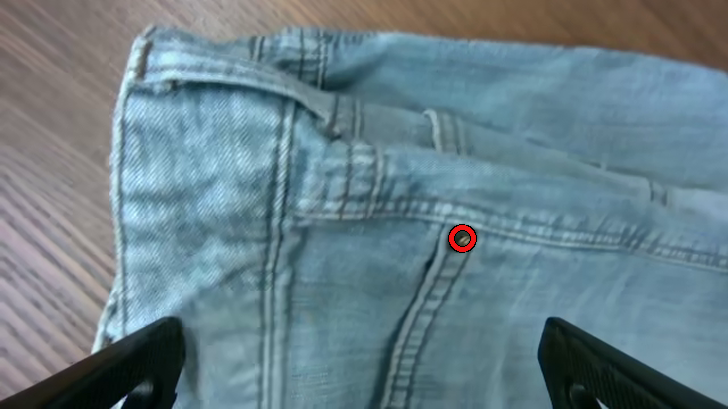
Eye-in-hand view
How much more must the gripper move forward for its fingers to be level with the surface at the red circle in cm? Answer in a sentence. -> In the gripper's forward direction, the gap from the tips to the surface at the red circle measures 7.4 cm.
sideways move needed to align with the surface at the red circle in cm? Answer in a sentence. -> The left-right offset of the surface at the red circle with respect to the end effector is 4.5 cm right.
